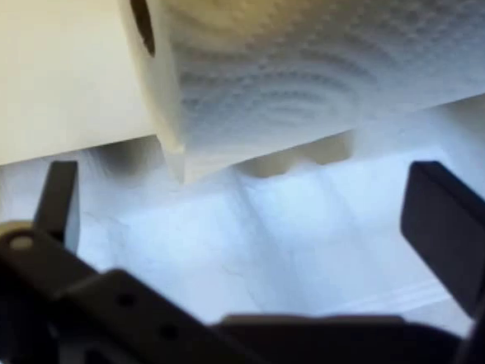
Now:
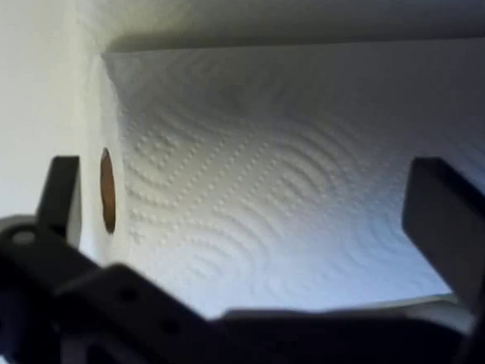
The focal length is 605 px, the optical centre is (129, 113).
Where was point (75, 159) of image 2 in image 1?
on the gripper
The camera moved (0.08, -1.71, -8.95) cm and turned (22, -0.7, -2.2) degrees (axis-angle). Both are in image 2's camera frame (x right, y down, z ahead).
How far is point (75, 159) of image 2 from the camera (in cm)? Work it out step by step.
Match in image 1: it moves with the camera, so can't triangulate
Estimated depth ≈ 15.2 cm
